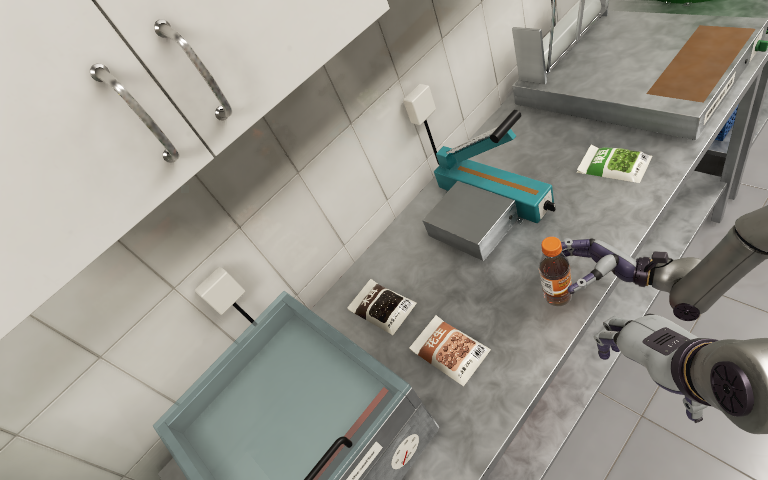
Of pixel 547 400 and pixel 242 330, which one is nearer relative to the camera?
pixel 242 330

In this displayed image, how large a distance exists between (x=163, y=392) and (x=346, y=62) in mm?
936

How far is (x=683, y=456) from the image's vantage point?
1.585 meters

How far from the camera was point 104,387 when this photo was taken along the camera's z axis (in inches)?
41.67

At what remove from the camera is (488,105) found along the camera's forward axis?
5.571 feet

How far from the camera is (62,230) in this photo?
23.19 inches

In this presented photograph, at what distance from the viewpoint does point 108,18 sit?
0.548 metres

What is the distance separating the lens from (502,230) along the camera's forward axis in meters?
1.314

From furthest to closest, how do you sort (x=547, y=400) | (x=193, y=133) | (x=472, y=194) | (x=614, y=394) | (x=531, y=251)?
(x=614, y=394)
(x=547, y=400)
(x=472, y=194)
(x=531, y=251)
(x=193, y=133)

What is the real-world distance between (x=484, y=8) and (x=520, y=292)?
909 millimetres

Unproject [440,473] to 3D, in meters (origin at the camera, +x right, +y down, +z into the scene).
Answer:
(0.118, 0.487, 0.995)

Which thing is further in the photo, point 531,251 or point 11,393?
point 531,251

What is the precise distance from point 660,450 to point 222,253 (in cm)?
156.2

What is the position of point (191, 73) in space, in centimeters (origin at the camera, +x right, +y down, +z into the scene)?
(-25.4, -22.0, 63.0)

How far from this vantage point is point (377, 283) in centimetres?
137.4

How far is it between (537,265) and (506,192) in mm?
227

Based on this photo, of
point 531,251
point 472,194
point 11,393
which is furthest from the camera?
point 472,194

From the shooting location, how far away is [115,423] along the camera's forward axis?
110.9 centimetres

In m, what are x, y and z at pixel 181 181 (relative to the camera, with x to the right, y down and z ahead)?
(-0.285, -0.082, 0.672)

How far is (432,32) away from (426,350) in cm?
89.5

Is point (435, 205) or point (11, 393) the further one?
point (435, 205)

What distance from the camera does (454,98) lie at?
5.093 feet

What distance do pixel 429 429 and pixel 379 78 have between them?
89.6cm
